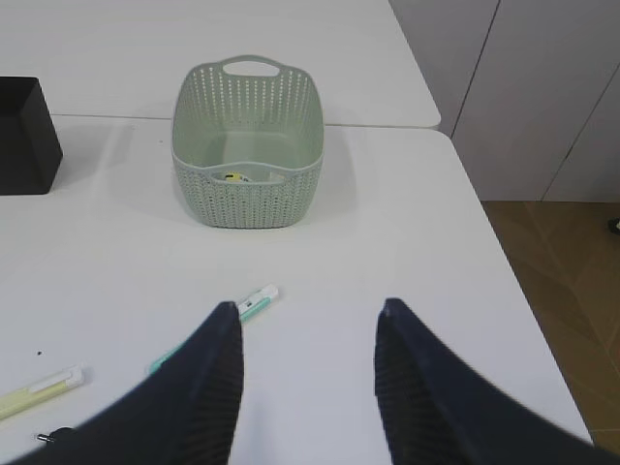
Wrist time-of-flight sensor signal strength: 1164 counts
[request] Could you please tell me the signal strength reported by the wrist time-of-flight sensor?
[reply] The reported signal strength is 1164 counts.
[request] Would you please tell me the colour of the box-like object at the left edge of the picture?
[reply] It is black.
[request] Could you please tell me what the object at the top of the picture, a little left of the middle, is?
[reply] It is a plastic basket with a handle opening.
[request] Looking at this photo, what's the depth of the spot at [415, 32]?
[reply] ~120.6 cm.
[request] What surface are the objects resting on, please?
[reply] A plain white tabletop.
